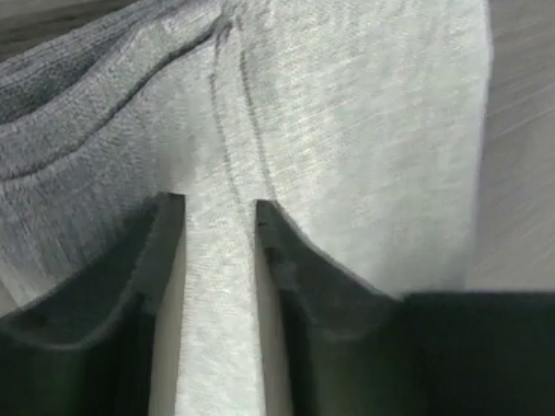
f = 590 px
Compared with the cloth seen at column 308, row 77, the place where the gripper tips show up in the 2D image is lower.
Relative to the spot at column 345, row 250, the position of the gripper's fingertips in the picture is higher.
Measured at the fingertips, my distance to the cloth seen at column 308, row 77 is 5 centimeters.
